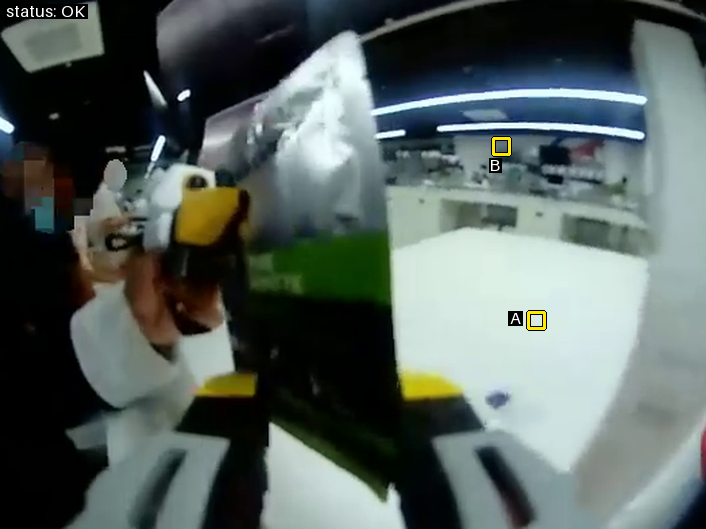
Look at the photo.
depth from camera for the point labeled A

Maybe 1.2 feet.

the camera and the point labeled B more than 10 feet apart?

yes

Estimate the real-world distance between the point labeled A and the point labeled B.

About 16.0 feet apart.

